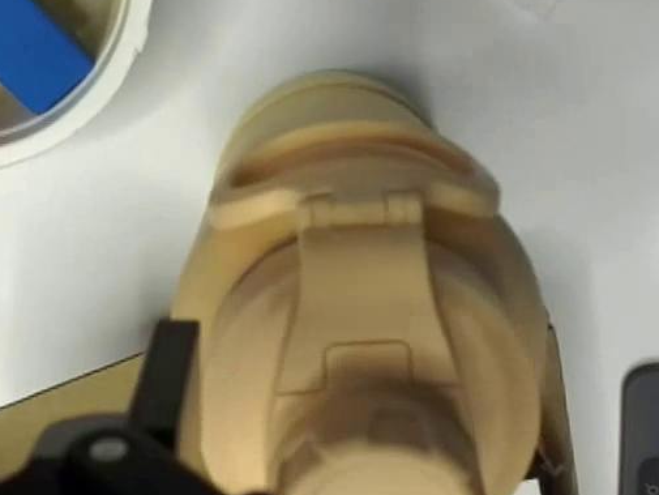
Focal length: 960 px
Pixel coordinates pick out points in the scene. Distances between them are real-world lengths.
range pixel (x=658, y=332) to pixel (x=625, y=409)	3.8 centimeters
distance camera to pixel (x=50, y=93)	34.3 centimeters
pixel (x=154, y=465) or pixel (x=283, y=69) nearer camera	Pixel (x=154, y=465)
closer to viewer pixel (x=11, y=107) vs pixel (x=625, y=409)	Pixel (x=11, y=107)
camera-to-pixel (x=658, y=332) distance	43.3 centimeters
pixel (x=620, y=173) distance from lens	41.3 centimeters
